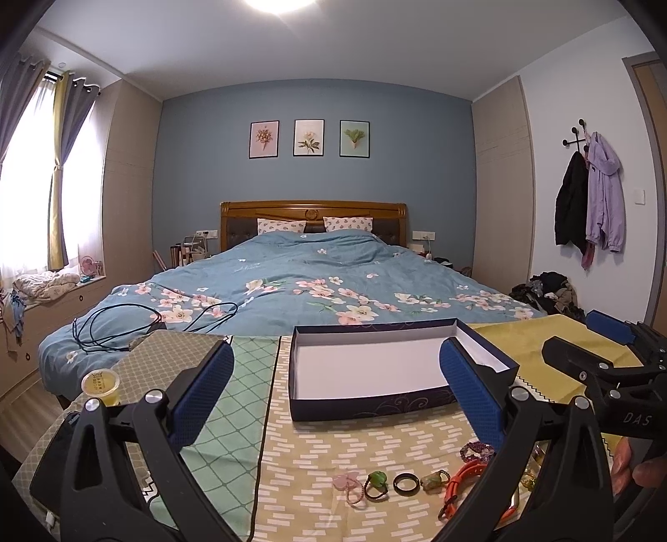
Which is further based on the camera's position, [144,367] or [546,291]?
[546,291]

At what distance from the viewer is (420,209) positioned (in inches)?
97.92

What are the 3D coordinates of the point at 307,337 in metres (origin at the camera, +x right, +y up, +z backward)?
(-0.047, -0.112, -0.408)

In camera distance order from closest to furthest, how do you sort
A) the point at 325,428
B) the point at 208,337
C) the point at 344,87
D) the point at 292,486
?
the point at 292,486, the point at 325,428, the point at 208,337, the point at 344,87

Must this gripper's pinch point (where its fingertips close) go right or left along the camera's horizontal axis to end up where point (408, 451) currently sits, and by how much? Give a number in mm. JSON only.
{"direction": "right", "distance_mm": 68}

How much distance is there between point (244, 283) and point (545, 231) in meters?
2.103

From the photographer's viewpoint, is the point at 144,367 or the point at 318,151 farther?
the point at 318,151

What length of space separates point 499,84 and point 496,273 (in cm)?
196.6

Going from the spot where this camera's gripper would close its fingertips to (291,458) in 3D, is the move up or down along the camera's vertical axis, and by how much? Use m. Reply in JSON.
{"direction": "down", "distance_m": 0.136}

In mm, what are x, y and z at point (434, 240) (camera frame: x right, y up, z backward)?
(1026, 292, -2556)

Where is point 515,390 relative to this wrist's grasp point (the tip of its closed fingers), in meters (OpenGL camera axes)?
(0.058, -0.005, 0.070)

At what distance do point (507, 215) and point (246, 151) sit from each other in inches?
102.72

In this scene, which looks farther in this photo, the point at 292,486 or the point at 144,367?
the point at 144,367

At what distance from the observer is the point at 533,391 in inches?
9.47

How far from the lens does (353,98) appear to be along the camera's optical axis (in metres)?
2.234

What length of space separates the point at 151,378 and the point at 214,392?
11.29 inches

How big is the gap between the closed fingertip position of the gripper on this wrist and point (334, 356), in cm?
26.4

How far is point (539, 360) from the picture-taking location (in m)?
0.309

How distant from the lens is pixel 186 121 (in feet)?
7.072

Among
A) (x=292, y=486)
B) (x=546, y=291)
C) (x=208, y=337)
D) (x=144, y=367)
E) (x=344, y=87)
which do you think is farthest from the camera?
(x=344, y=87)

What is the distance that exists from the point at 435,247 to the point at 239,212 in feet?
6.624

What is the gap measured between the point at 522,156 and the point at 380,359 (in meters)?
2.310

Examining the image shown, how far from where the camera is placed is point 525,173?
5.438ft

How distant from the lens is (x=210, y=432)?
19.7 cm

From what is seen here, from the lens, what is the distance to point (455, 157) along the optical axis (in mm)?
2395

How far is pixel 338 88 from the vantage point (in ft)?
7.233

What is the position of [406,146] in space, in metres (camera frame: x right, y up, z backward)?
(0.714, 1.246, -2.357)
